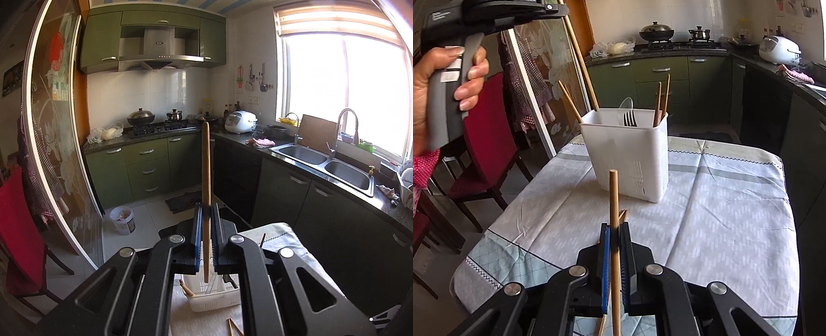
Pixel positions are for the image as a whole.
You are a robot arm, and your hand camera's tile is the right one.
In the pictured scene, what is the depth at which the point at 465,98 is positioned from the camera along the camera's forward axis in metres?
0.147

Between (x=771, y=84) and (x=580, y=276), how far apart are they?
130.4 cm

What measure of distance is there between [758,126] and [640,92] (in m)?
1.027

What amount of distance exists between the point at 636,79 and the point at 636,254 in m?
1.777

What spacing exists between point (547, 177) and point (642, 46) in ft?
6.022

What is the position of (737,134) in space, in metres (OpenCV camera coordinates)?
(1.061, -0.310, 1.614)

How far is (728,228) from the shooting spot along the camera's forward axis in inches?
11.92

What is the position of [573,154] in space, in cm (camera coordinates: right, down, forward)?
(-12.8, -3.9, 57.3)

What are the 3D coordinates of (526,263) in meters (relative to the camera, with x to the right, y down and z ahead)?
(-0.166, 0.168, 0.312)

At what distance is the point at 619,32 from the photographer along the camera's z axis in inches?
72.91

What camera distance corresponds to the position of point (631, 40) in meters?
1.752

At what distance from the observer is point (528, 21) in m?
0.200

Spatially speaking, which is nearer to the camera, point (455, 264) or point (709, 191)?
point (709, 191)

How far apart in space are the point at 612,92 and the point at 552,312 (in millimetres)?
1872

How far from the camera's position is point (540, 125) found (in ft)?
3.301

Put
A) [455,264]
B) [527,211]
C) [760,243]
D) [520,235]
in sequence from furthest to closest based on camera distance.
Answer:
[455,264]
[527,211]
[520,235]
[760,243]

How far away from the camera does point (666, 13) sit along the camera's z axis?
164.9 cm

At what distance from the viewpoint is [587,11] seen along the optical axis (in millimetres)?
1732

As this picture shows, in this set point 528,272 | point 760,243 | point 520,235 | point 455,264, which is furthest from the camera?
point 455,264

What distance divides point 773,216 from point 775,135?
0.946 metres

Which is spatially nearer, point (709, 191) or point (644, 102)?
point (709, 191)

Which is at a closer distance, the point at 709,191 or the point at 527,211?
the point at 709,191

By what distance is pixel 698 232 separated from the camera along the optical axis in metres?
0.310
